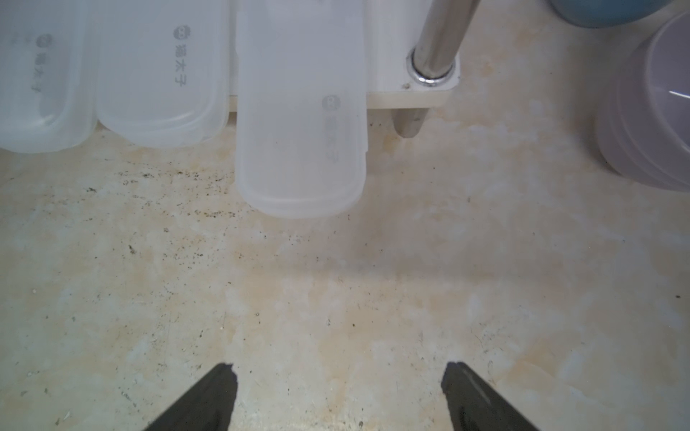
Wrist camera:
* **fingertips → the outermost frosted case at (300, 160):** 9.6 centimetres
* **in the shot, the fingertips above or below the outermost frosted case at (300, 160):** below
